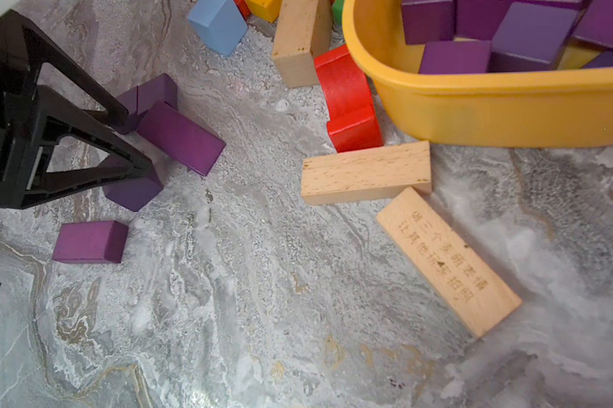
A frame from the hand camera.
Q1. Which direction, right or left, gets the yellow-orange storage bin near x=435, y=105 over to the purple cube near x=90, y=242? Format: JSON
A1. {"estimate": "left"}

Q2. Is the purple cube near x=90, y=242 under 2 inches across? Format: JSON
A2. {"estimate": true}

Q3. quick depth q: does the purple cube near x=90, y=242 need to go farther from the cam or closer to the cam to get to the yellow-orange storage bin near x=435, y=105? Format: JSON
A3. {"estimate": "closer"}

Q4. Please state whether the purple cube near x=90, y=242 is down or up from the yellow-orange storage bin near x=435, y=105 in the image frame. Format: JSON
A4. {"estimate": "down"}

